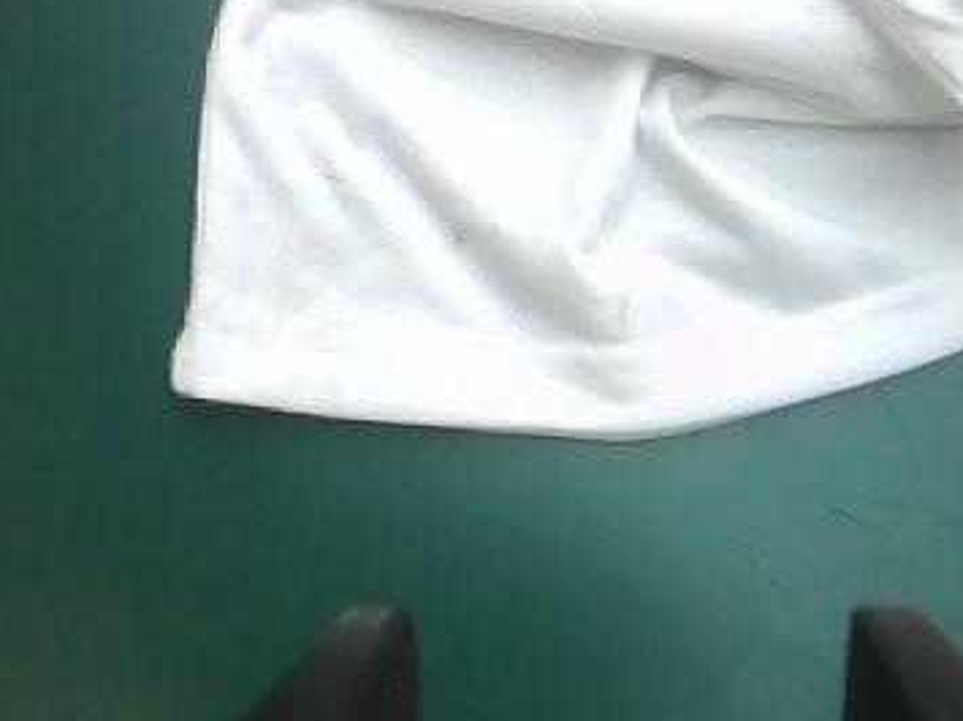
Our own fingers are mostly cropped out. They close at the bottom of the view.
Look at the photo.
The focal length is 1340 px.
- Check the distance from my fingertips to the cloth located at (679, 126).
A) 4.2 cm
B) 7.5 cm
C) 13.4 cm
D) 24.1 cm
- D) 24.1 cm
